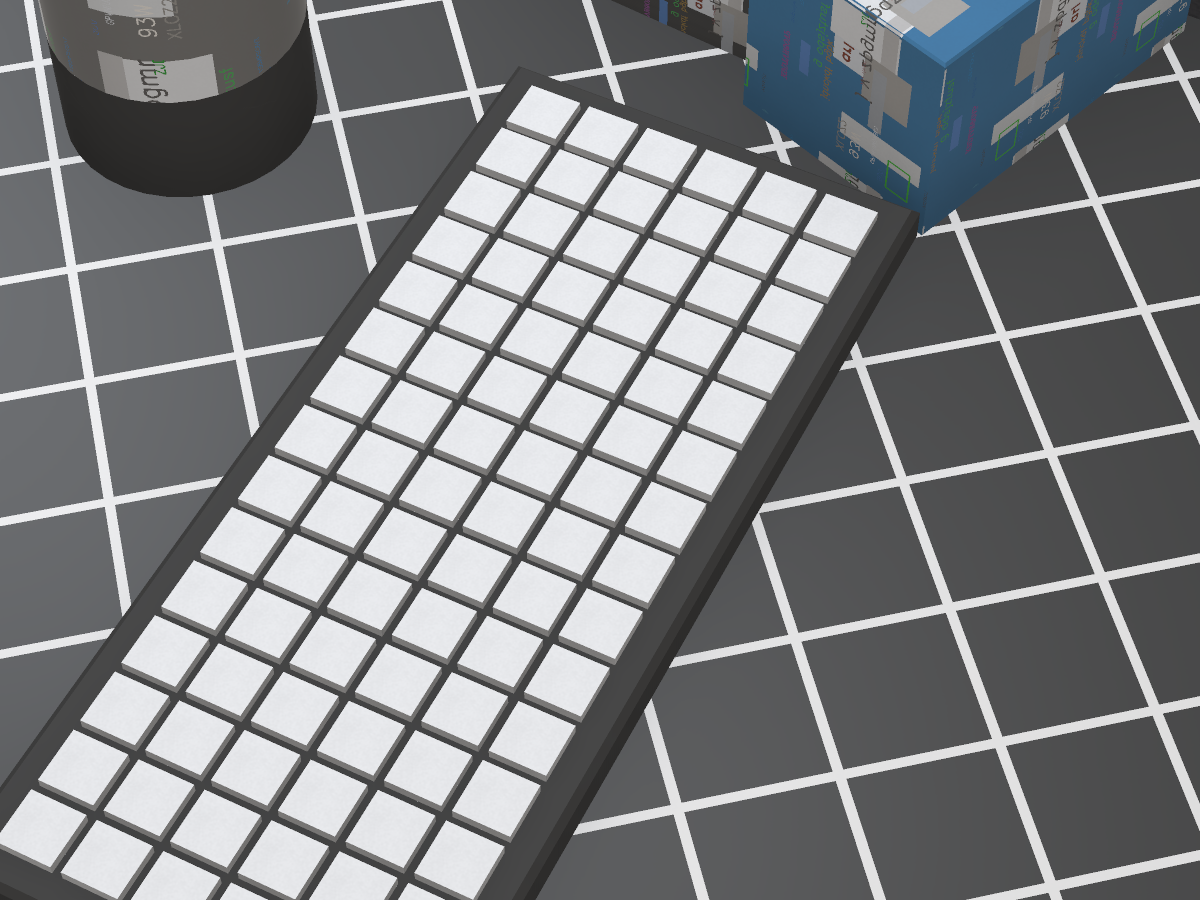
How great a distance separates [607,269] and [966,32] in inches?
4.66

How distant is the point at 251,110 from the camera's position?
815 mm

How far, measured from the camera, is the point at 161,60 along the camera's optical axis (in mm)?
787

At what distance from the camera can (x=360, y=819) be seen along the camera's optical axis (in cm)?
69.0

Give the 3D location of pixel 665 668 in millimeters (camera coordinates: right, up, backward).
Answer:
(17, -56, -731)

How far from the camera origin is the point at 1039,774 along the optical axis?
717 millimetres

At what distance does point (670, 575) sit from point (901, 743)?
73 mm

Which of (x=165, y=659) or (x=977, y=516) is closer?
(x=165, y=659)

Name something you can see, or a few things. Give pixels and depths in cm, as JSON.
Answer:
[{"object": "keyboard", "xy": [463, 527], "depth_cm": 74.3}]

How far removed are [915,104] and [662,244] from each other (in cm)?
8.1

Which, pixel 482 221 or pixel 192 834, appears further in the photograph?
pixel 482 221

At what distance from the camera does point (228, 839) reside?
68.7 cm

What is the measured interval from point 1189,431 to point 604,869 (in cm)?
21.1

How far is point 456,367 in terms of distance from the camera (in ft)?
2.538

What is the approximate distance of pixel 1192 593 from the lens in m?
0.750

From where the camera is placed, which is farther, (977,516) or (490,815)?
(977,516)

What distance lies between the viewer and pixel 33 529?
0.762 meters

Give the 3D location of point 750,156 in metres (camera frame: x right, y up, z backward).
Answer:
(0.044, 0.085, -0.824)
